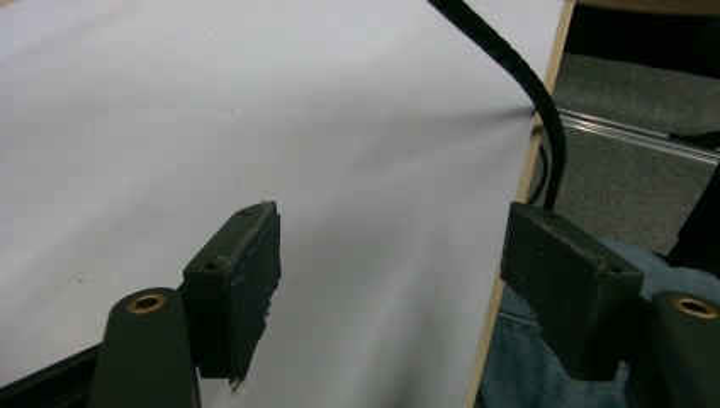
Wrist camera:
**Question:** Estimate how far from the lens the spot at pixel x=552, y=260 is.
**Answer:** About 84 mm.

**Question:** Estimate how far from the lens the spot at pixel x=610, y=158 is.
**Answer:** About 1122 mm.

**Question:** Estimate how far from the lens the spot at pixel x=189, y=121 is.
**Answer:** About 251 mm.

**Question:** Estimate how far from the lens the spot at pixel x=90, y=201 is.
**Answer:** About 207 mm.

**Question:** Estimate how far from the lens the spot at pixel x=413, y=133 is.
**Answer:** About 241 mm.

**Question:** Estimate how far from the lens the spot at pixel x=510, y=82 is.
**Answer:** About 277 mm.

